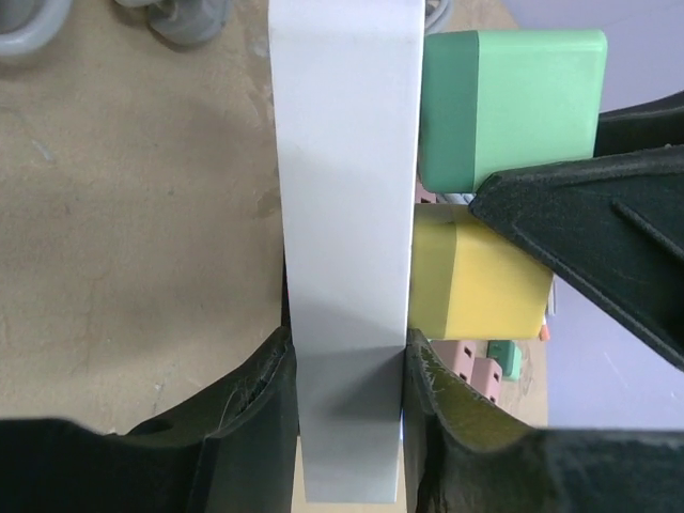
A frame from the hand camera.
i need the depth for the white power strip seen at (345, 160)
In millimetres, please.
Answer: 101 millimetres
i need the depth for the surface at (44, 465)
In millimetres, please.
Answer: 38 millimetres
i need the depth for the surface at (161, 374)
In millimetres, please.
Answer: 217 millimetres
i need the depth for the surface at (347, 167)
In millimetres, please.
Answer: 101 millimetres
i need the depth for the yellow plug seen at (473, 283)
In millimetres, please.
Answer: 140 millimetres
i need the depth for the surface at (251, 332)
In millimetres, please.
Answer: 258 millimetres
